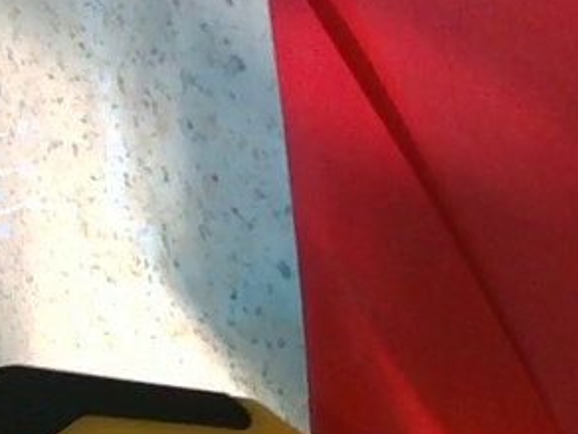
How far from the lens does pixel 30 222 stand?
0.931ft

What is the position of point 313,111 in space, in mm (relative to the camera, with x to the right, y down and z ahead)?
(4, -16, 118)

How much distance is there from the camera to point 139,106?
0.17m

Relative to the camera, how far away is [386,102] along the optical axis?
0.10 meters

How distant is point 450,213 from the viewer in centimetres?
9.8

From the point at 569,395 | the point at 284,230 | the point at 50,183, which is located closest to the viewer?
the point at 569,395

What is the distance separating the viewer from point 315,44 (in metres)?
0.11

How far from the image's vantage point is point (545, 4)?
0.08 m

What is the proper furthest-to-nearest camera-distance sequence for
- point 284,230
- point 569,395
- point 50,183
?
point 50,183 > point 284,230 > point 569,395

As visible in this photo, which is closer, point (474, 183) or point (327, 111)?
point (474, 183)

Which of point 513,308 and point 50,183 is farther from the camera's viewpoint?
point 50,183

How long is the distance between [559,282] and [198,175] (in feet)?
0.29

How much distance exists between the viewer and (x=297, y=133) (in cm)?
12.3

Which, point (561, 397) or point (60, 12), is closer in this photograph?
point (561, 397)

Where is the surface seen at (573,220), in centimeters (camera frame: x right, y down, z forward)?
(3.1, 0.0, 8.2)

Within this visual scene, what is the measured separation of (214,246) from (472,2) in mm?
88

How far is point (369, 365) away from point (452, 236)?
0.105ft

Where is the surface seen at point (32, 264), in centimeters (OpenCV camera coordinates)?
(-9.7, 1.8, 29.8)

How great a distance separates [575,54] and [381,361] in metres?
0.06

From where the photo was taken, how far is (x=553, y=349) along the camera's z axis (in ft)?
0.29

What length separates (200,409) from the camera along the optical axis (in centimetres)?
11.8

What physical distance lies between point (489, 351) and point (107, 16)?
120 mm
